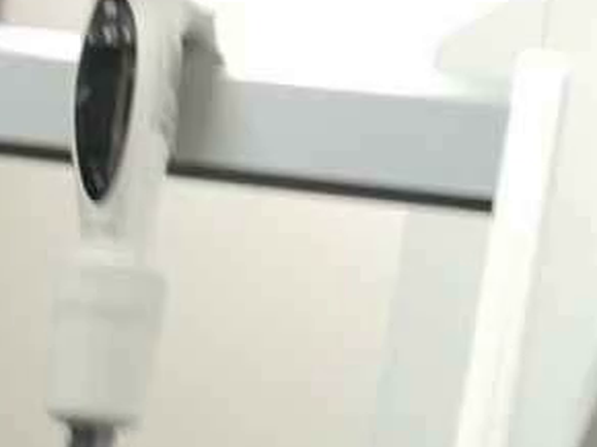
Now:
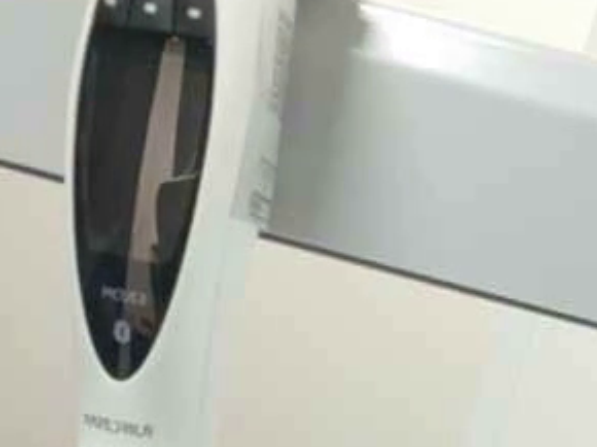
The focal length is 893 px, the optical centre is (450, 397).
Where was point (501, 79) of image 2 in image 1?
[291, 77]
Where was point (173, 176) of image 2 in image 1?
[124, 121]
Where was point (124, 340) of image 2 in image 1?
[103, 201]
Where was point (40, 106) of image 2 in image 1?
[60, 118]
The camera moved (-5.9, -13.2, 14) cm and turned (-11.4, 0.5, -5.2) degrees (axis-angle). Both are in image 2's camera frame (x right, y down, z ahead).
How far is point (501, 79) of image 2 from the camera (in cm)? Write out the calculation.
Same point in image 1: (291, 77)
Lens distortion: small
With the camera's turn undone = (291, 77) rotated by (11.4, -0.5, 5.2) degrees = (308, -158)
Disparity in y = -158 − 79 = -237 px
Pixels from centre = -158 − 397 = -555 px
Depth = (focal length × move down − pixels from centre × move ahead) ÷ disparity = (893 × (-13.2) − (-555) × 14) ÷ (-237) = (-11787.6 − (-7770)) ÷ (-237) = -4017.6 ÷ (-237) = 17.0 cm
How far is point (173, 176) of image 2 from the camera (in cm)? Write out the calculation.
Same point in image 1: (124, 121)
Lens distortion: small
With the camera's turn undone = (124, 121) rotated by (11.4, -0.5, 5.2) degrees = (122, -123)
Disparity in y = -123 − 176 = -299 px
Pixels from centre = -123 − 397 = -520 px
Depth = (focal length × move down − pixels from centre × move ahead) ÷ disparity = (893 × (-13.2) − (-520) × 14) ÷ (-299) = (-11787.6 − (-7280)) ÷ (-299) = -4507.6 ÷ (-299) = 15.1 cm
